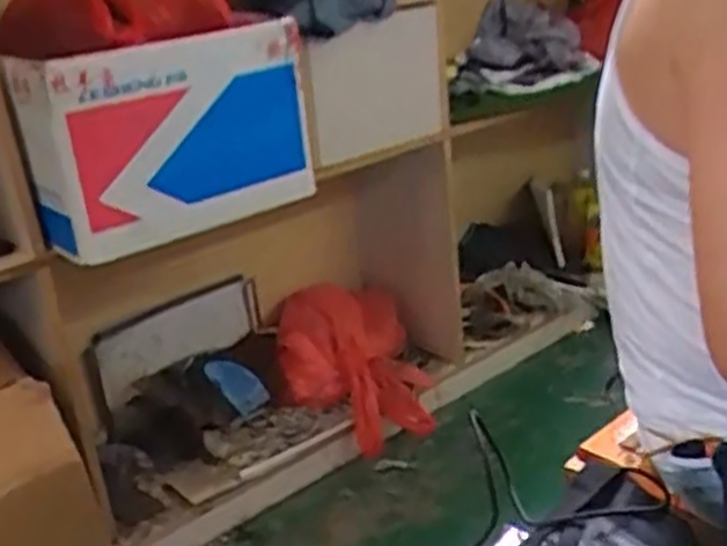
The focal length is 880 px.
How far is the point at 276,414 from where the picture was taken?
5.490 feet

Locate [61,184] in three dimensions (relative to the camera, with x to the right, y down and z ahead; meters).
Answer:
(-0.384, -0.113, 1.126)

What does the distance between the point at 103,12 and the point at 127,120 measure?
227 millimetres

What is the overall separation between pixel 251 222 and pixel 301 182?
94 millimetres

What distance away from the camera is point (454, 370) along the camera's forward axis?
1.88 m

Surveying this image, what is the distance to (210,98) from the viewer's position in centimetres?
119.9

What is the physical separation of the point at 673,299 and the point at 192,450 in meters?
1.04

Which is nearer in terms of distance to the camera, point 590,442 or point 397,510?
point 590,442

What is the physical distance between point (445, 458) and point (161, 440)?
0.55 m

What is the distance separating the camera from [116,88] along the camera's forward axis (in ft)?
3.60

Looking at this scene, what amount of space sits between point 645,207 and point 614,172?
0.04 meters

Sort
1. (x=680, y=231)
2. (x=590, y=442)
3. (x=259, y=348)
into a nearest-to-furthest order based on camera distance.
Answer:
(x=680, y=231) < (x=590, y=442) < (x=259, y=348)

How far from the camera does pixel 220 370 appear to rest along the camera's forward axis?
171.8 cm

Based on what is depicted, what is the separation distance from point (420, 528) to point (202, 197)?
2.316 ft

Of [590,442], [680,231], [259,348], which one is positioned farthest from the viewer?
[259,348]

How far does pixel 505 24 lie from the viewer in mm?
1783

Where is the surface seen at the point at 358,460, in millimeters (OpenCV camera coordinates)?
(-10, 360, 1673)

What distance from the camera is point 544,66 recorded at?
1.87 m

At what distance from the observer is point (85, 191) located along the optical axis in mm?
1130

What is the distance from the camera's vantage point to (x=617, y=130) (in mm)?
679

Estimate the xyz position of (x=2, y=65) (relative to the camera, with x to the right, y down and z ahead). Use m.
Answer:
(-0.448, -0.258, 1.101)

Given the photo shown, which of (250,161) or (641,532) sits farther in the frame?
(250,161)

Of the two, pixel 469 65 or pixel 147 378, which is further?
pixel 469 65
